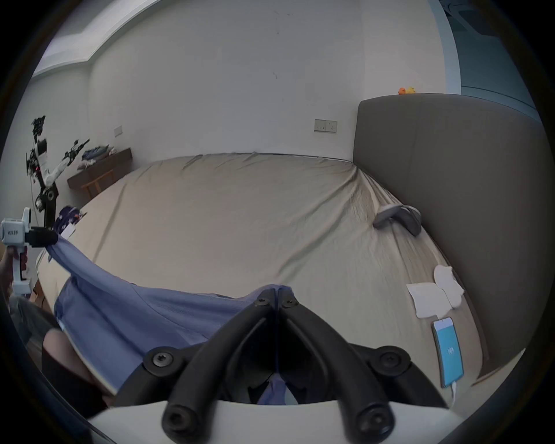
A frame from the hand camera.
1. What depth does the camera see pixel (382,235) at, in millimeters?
436
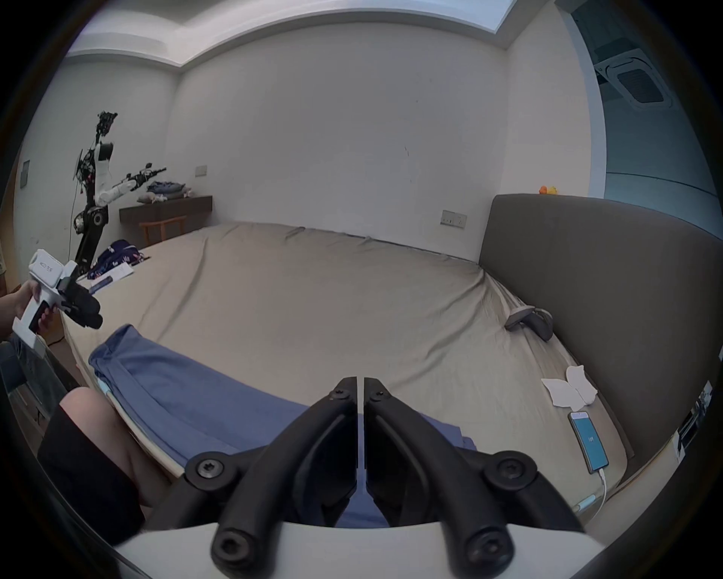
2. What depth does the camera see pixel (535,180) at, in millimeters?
762
